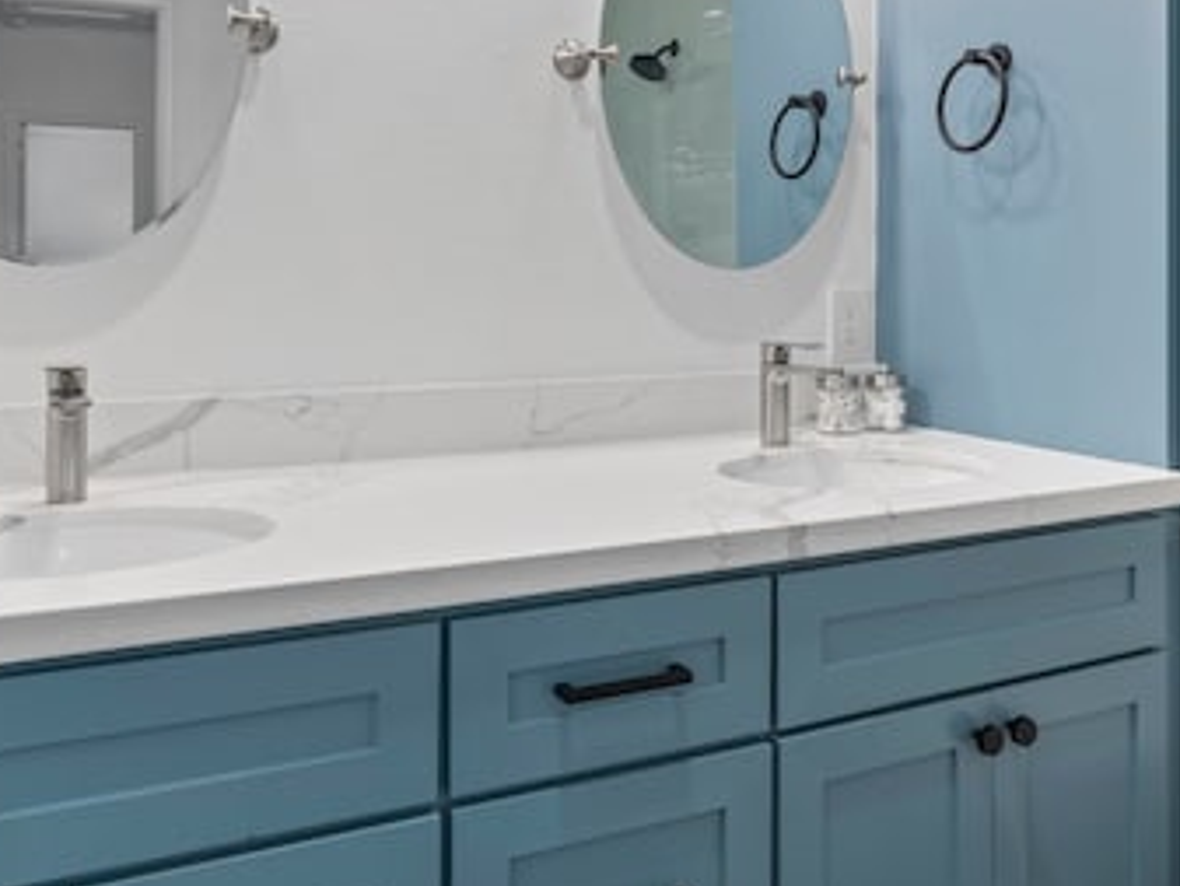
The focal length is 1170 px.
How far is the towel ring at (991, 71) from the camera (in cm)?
189.2
